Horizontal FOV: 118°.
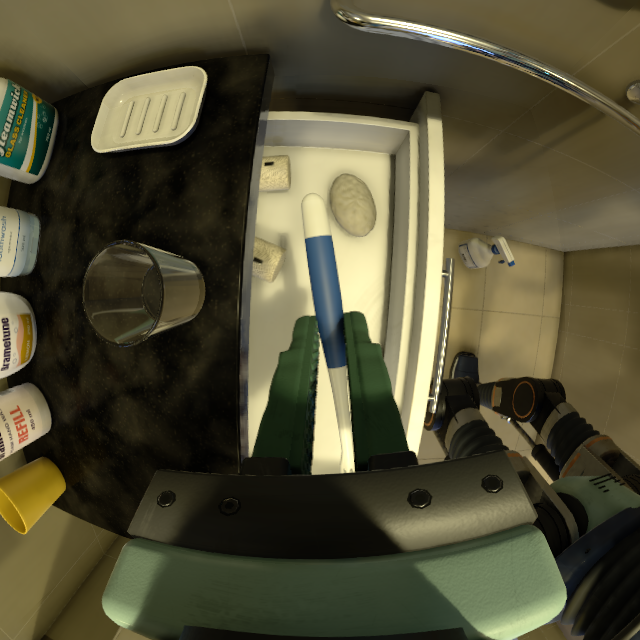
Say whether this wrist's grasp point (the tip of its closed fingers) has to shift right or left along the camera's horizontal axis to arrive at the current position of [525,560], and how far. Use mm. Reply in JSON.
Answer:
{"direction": "right", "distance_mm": 27}

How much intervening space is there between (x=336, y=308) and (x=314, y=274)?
0.82 inches

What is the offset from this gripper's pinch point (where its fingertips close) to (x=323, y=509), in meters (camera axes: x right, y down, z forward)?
(-0.005, 0.031, -0.117)

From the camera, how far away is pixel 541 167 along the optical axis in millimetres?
402

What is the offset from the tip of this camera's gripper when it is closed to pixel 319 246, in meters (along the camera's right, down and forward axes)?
(-0.006, -0.042, -0.011)

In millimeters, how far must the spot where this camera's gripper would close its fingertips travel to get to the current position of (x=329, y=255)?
39

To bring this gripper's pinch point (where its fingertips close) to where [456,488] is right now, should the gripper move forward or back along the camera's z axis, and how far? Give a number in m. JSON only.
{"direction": "back", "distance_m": 0.118}

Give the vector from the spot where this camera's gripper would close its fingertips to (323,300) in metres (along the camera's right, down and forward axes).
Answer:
(-0.004, -0.014, -0.009)

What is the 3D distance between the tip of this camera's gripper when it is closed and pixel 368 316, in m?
0.246

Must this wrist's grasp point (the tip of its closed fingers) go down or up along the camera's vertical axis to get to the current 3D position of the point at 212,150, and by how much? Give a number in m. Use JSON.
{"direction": "up", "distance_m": 0.157}

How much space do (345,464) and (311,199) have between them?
0.506ft

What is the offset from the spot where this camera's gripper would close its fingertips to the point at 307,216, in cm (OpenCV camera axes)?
(-1.3, -5.8, -1.2)

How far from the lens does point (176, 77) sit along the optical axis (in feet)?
0.714

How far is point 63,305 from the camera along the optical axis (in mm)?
257

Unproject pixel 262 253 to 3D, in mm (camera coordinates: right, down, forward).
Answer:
(-67, -78, 355)

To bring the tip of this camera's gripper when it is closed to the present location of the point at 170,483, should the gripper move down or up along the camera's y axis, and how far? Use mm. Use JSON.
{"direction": "down", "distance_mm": 33}

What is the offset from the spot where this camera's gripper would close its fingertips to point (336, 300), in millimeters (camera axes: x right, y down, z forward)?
(2, -14, -8)

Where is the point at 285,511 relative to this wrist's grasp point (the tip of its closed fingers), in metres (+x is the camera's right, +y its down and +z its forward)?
(-0.013, 0.032, -0.117)

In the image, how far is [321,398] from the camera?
420 millimetres
